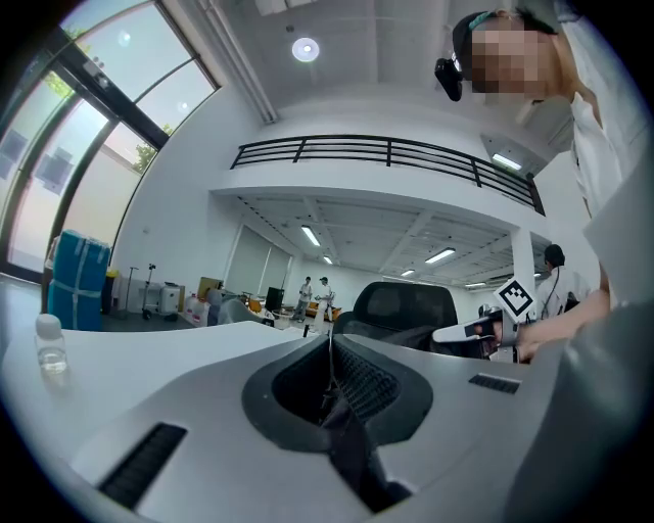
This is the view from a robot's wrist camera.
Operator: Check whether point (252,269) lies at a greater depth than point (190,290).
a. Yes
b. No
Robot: a. Yes
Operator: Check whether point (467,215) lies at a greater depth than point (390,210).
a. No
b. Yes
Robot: a. No
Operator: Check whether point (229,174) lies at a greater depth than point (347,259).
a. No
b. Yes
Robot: a. No
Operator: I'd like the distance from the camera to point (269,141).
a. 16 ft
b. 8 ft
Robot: b. 8 ft
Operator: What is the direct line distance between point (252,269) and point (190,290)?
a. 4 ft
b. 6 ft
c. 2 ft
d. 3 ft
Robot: b. 6 ft
